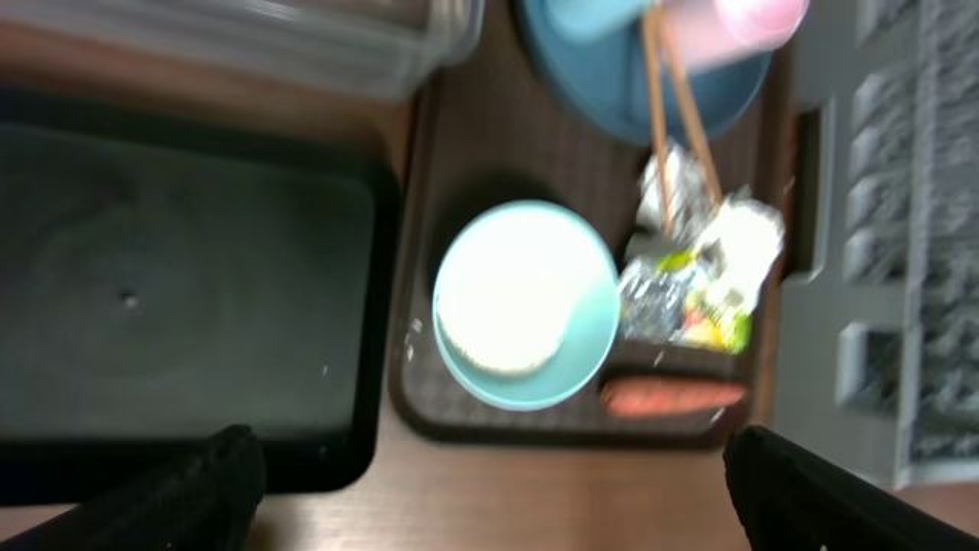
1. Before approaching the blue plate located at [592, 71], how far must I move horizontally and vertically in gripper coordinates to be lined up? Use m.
0.072 metres right, then 0.048 metres up.
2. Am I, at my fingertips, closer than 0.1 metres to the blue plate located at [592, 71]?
No.
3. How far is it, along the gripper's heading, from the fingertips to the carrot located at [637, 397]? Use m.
0.200 metres.
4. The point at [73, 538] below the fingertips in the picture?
Yes.
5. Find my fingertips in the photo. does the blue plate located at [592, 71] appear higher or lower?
Higher.
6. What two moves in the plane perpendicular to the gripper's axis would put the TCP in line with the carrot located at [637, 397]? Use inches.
3.9 inches right, then 6.0 inches down.
